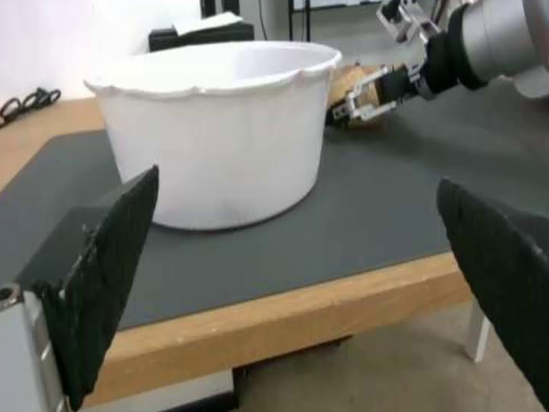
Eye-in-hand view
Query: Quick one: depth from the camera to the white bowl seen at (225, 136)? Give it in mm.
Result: 273
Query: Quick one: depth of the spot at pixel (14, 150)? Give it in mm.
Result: 512
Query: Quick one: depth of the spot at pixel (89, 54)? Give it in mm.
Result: 762
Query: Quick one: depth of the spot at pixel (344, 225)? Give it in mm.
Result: 317
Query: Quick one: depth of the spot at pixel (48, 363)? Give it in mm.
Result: 77
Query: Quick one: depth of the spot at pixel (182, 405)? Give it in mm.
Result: 1108
